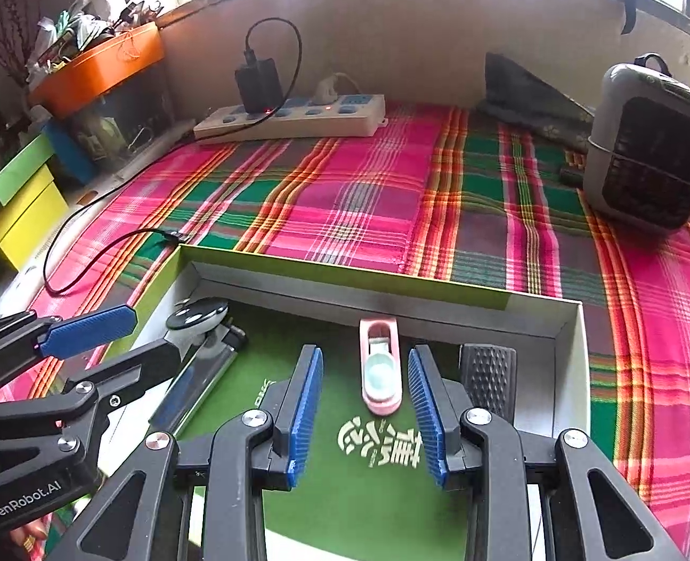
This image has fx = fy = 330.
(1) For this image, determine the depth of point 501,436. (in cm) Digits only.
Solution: 6.7
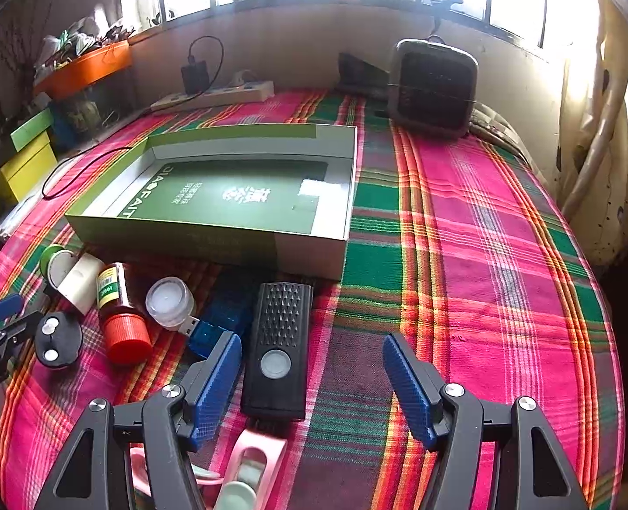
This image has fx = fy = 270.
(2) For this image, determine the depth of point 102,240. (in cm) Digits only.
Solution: 17.4
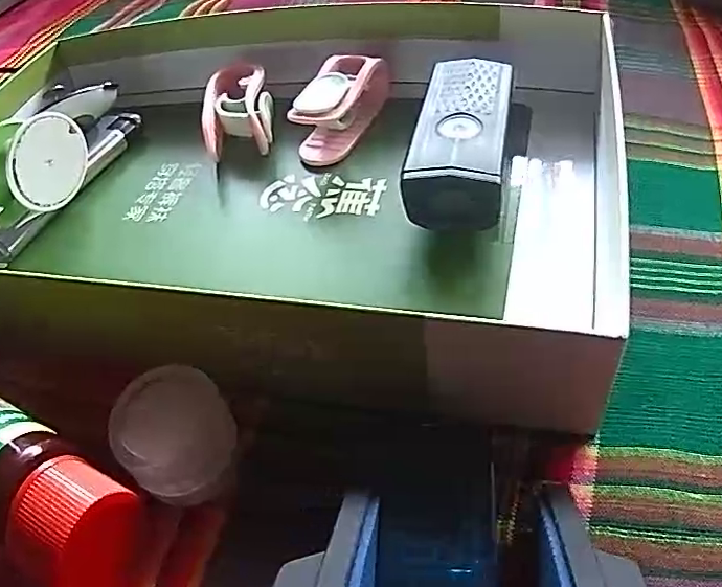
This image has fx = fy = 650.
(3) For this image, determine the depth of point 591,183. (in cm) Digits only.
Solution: 18.9
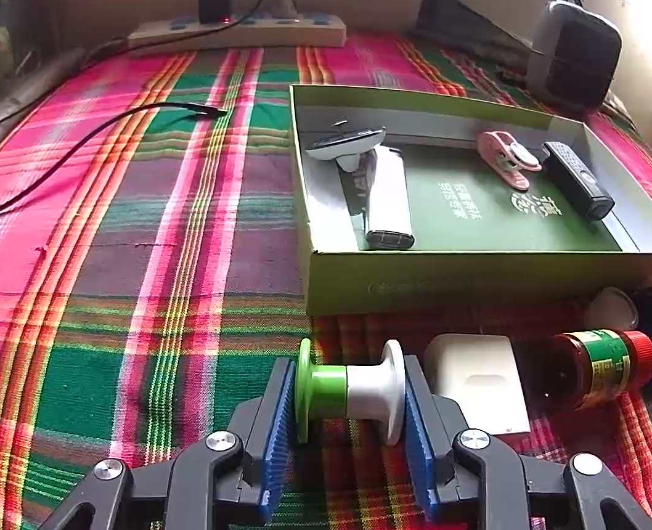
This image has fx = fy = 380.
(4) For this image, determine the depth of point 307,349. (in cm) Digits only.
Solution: 11.3
